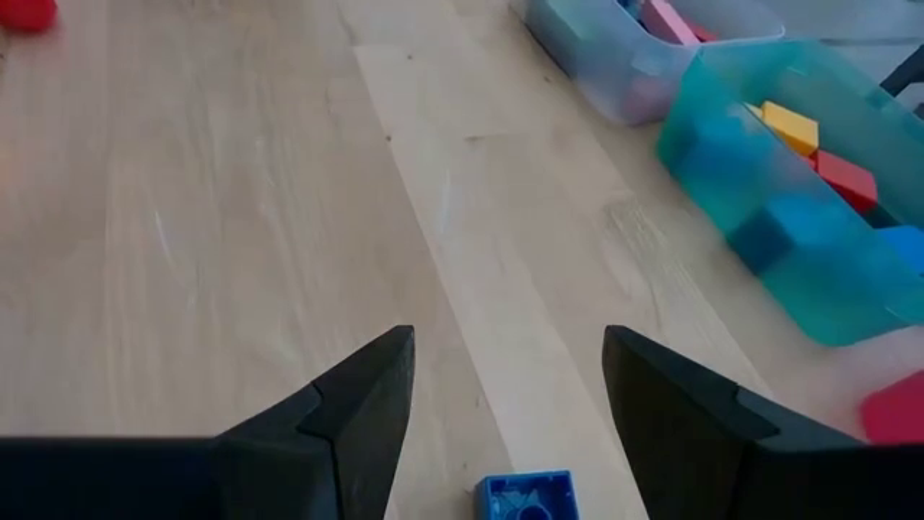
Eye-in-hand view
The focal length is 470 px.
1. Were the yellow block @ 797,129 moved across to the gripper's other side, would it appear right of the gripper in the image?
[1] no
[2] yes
[1]
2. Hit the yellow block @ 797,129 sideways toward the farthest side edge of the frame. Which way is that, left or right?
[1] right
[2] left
[2]
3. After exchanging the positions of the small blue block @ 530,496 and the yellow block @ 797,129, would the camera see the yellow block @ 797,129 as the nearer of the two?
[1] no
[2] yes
[2]
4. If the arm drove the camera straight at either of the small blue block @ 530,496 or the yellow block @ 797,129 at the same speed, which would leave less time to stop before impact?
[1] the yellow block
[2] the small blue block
[2]
